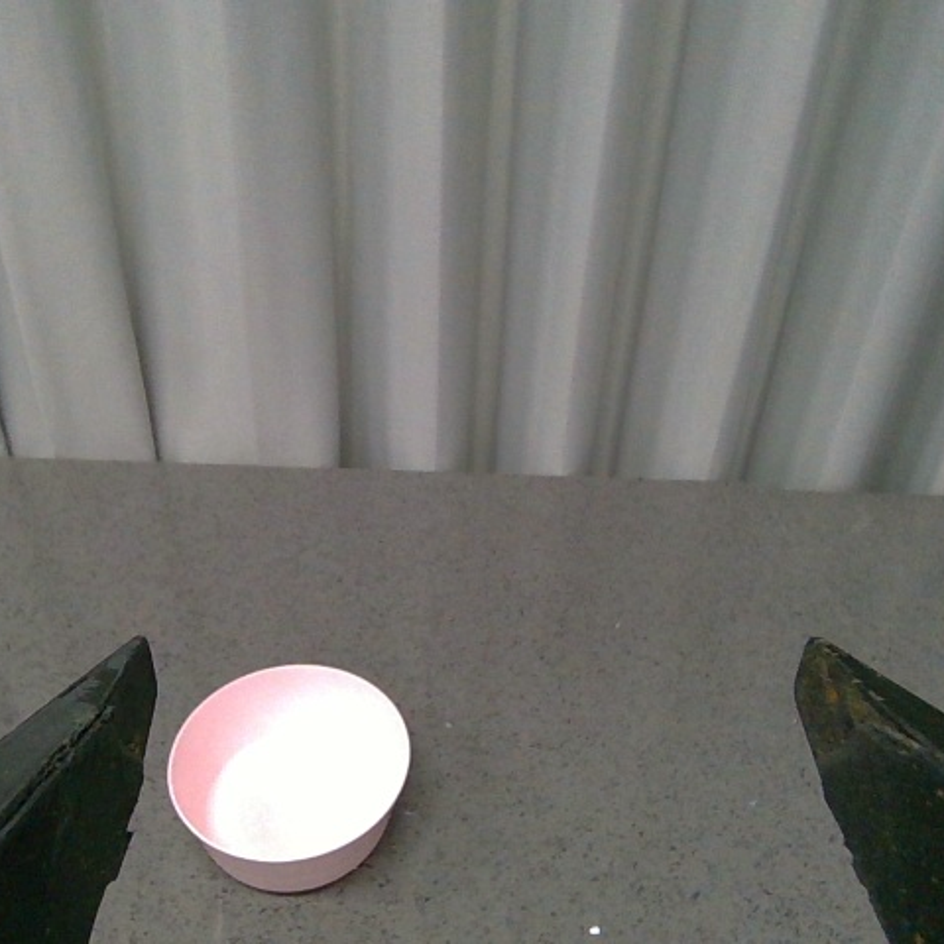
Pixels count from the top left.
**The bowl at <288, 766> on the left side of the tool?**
Yes.

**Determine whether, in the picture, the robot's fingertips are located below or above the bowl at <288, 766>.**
Above.

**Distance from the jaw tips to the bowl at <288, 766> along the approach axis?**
231 millimetres.

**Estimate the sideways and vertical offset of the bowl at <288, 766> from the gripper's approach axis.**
Left by 71 millimetres and down by 297 millimetres.

